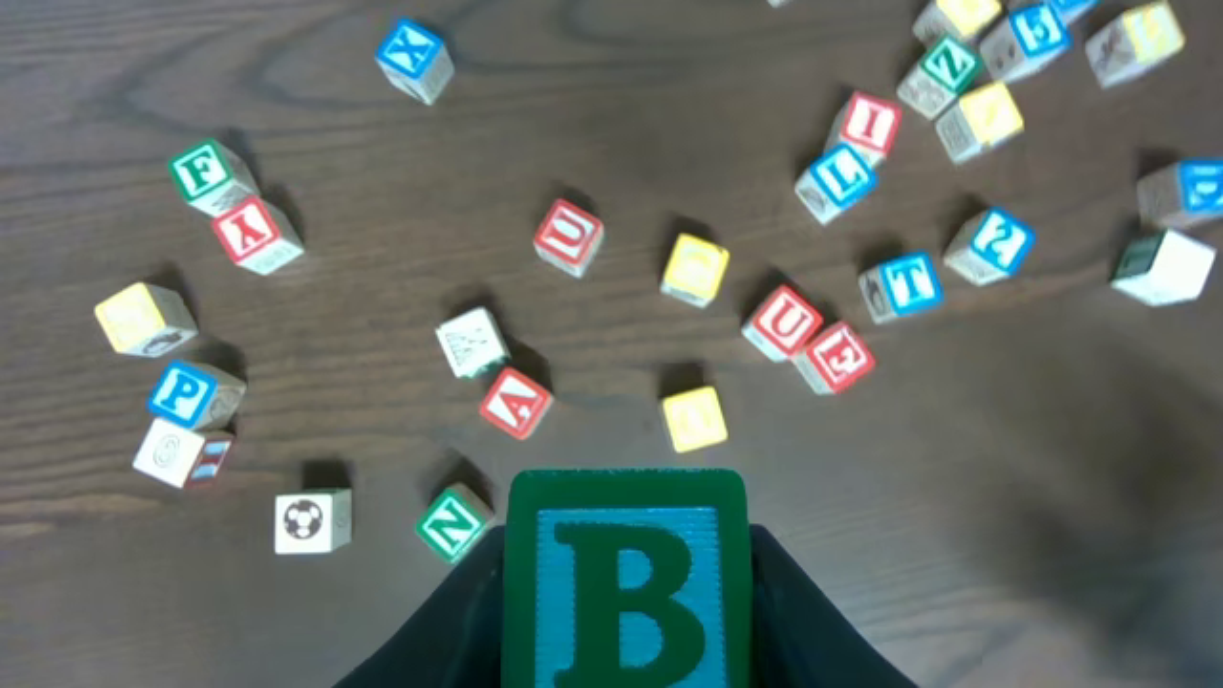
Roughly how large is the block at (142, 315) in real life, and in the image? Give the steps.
Actual size ≈ 4.0 cm
Edges: (127, 287), (163, 352)
Size in pixels = √((163 - 127)² + (352 - 287)²) = 74 px
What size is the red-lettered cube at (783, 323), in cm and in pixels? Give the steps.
Actual size ≈ 3.6 cm
Edges: (761, 349), (804, 300)
Size in pixels = √((804 - 761)² + (349 - 300)²) = 65 px
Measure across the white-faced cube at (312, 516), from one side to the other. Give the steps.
Actual size ≈ 3.2 cm
Edges: (312, 492), (312, 553)
Size in pixels = 553 - 492 = 61 px
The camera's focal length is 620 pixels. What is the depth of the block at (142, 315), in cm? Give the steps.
Depth = focal length · actual size / size in pixels = 620 · 4.0 / 74 = 33.5 cm
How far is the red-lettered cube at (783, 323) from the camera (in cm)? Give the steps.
Depth = focal length · actual size / size in pixels = 620 · 3.6 / 65 = 34.3 cm
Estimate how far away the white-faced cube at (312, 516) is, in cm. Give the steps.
Depth = focal length · actual size / size in pixels = 620 · 3.2 / 61 = 32.5 cm
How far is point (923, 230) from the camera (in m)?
0.383
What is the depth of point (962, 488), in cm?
36.5
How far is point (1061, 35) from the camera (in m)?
0.365
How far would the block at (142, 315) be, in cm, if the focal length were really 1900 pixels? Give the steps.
Depth = focal length · actual size / size in pixels = 1900 · 4.0 / 74 = 102.7 cm
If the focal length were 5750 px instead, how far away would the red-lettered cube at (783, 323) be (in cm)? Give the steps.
Depth = focal length · actual size / size in pixels = 5750 · 3.6 / 65 = 318.5 cm
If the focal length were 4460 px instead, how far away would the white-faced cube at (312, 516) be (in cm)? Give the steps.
Depth = focal length · actual size / size in pixels = 4460 · 3.2 / 61 = 234.0 cm
